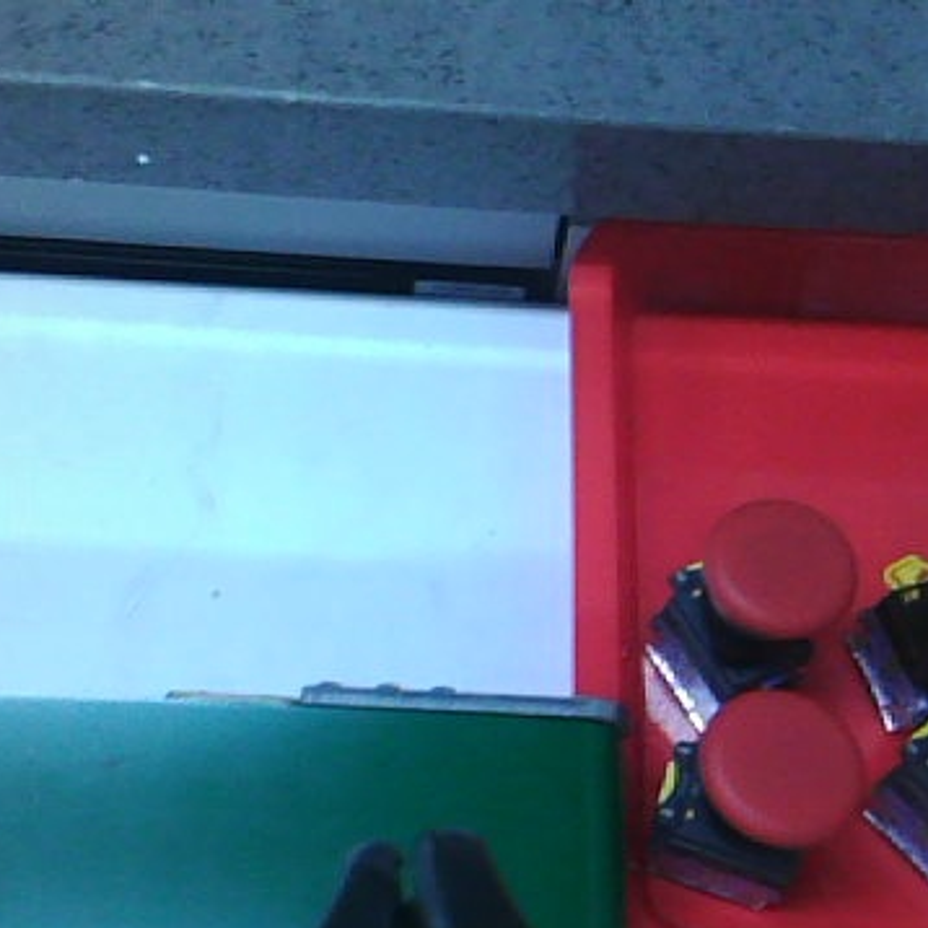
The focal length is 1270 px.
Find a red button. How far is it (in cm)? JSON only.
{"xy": [781, 571], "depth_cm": 31.5}
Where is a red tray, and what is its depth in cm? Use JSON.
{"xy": [913, 387], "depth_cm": 42.7}
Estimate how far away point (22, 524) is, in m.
0.40
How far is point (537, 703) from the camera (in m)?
0.31
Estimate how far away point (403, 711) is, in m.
0.31
